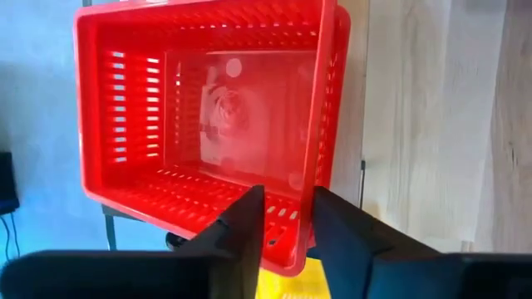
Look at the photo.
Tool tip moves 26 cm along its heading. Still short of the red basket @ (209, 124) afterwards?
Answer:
Nope
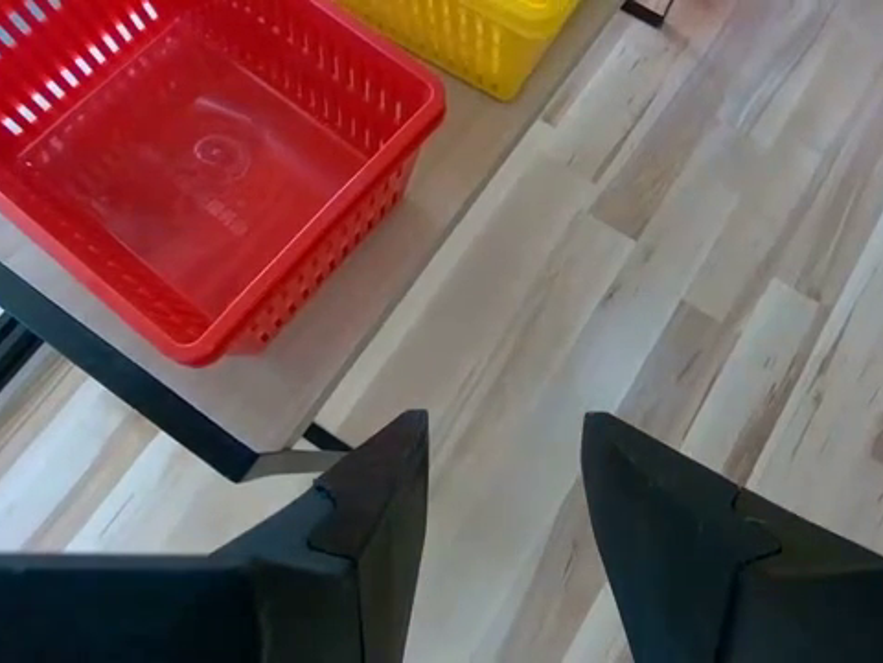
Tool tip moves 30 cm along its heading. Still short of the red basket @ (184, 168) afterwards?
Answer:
Nope
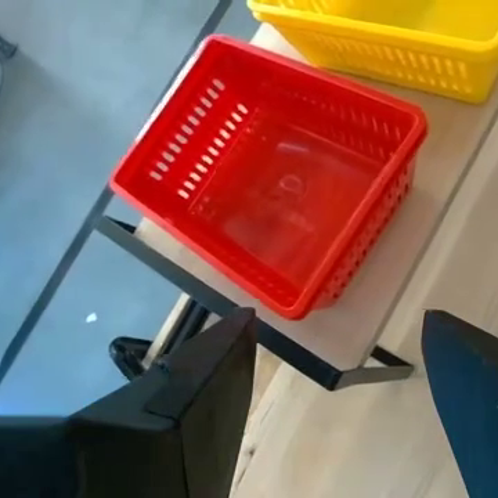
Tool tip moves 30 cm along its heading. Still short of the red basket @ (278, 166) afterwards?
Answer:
Nope
